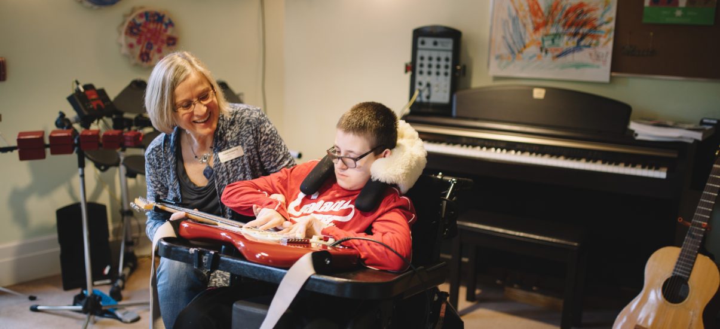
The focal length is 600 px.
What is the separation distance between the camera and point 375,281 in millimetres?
1305

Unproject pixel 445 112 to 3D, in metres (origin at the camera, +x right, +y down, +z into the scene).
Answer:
(0.49, -0.30, 3.40)

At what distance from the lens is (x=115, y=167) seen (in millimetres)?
3477

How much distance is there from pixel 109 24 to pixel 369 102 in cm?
225

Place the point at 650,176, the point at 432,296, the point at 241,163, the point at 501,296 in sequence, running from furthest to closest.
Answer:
the point at 501,296 → the point at 650,176 → the point at 241,163 → the point at 432,296

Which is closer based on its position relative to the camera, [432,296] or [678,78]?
[432,296]

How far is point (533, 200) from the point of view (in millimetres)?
3129

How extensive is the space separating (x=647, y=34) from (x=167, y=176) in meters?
2.45

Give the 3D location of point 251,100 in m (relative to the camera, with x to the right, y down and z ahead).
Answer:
(-0.76, -0.45, 4.18)

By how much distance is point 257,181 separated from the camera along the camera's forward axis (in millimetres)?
1847

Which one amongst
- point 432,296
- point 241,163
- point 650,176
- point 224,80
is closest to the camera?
point 432,296

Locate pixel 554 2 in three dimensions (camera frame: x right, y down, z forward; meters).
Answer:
(1.05, -0.87, 3.20)

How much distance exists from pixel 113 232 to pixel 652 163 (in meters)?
2.94

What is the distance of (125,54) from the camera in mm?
3406

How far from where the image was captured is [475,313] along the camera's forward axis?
2936 mm

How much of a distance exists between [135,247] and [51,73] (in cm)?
110

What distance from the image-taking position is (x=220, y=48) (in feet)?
12.8

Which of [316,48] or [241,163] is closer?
[241,163]

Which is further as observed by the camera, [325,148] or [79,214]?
[325,148]

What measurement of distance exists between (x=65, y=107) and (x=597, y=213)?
286 centimetres

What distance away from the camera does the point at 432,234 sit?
1.69 m

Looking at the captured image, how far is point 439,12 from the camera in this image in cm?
353

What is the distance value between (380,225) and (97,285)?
2.23m
